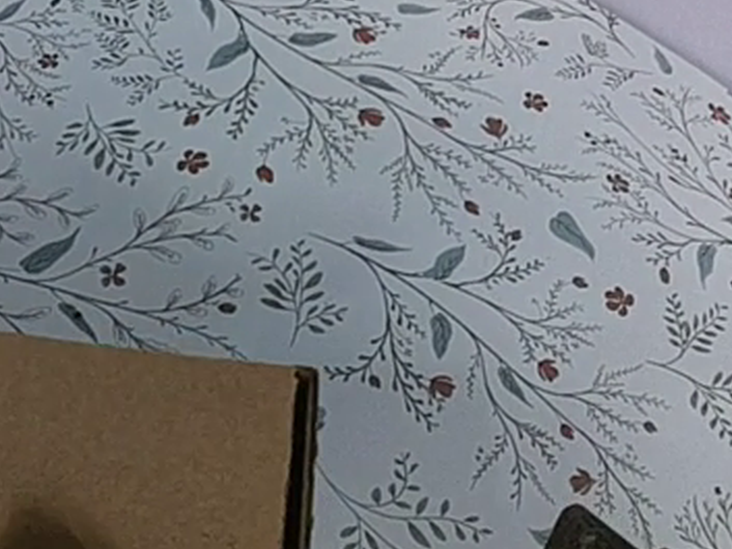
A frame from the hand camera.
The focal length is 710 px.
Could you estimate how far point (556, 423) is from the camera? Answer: About 31.4 centimetres
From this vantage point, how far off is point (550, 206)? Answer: About 38.2 centimetres
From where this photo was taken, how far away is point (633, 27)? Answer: About 48.8 centimetres
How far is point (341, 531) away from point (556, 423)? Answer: About 10.9 centimetres
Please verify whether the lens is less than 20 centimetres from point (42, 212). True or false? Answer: False
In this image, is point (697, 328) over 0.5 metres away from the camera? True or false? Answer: False
